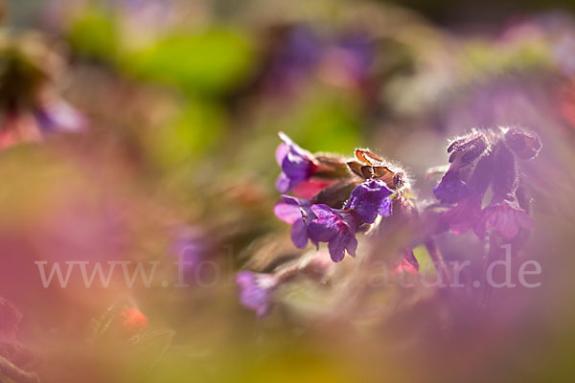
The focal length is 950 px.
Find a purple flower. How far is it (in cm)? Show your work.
Pixel: (293, 164)
Endpoints: (288, 137), (293, 187)
Size in pixels = √((293 − 288)² + (187 − 137)²) = 50 px
Physical size ≈ 1.2 cm
Distance from the camera = focal length × physical size / size in pixels = 950 × 1.2 / 50 = 22.8 cm
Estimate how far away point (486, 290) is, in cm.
19.8
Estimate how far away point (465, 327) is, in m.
0.196
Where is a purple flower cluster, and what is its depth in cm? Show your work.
Pixel: (328, 201)
Endpoints: (276, 156), (372, 223)
Size in pixels = √((372 − 276)² + (223 − 156)²) = 117 px
Physical size ≈ 2.5 cm
Distance from the camera = focal length × physical size / size in pixels = 950 × 2.5 / 117 = 20.3 cm
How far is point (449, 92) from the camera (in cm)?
33.7
